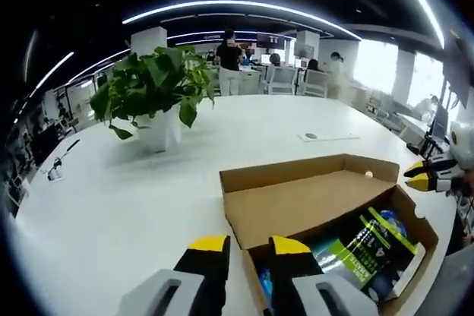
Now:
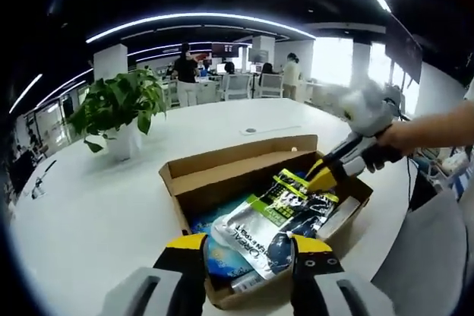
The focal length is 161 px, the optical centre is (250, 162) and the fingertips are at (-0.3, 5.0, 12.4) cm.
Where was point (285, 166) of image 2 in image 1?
[370, 204]
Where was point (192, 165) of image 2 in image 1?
[251, 178]
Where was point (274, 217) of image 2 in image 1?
[359, 271]
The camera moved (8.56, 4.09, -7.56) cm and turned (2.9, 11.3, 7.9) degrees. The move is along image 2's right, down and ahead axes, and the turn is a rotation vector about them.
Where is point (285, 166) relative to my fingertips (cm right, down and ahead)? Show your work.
Same point in image 1: (370, 204)
Lens distortion: too large to triangulate
Depth ≈ 29.3 cm
Right of the camera ≈ 6.4 cm
Down from the camera ≈ 0.9 cm
Offset = (right, down, depth) - fingertips = (6.4, 0.9, 29.3) - (-0.3, 5.0, 12.4) = (6.7, -4.1, 16.9) cm
Between the fingers? no
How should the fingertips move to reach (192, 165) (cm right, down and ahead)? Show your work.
Same point in image 1: (251, 178)
Lens distortion: too large to triangulate
Depth ≈ 35.2 cm
Right of the camera ≈ -13.4 cm
Down from the camera ≈ 0.7 cm
Offset = (right, down, depth) - fingertips = (-13.4, 0.7, 35.2) - (-0.3, 5.0, 12.4) = (-13.1, -4.3, 22.8) cm
Between the fingers? no
